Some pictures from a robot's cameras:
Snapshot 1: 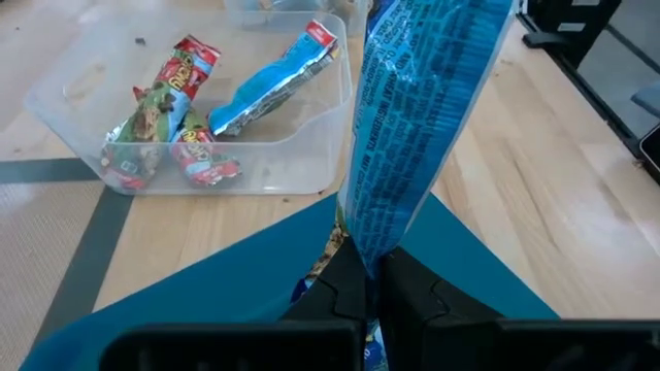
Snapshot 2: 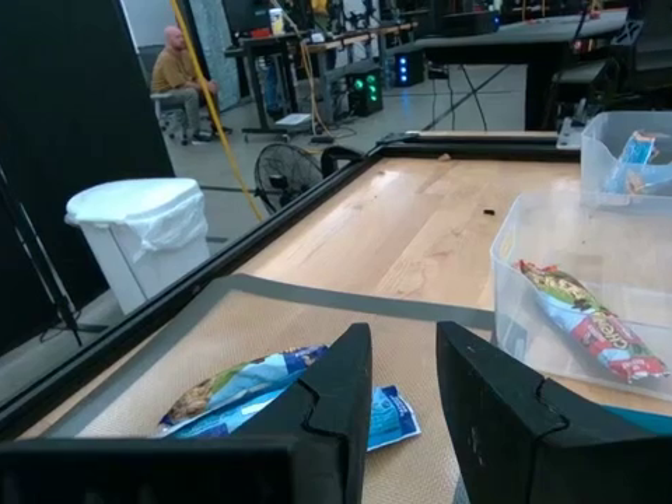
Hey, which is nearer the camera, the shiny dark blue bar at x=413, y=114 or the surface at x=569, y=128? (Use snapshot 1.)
shiny dark blue bar at x=413, y=114
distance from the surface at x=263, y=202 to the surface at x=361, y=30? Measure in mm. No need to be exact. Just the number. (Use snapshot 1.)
280
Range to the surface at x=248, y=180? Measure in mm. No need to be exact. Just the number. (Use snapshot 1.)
246
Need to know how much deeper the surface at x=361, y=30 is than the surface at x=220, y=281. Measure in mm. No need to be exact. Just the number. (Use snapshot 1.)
265
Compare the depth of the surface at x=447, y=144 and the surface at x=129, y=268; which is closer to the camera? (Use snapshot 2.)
surface at x=447, y=144
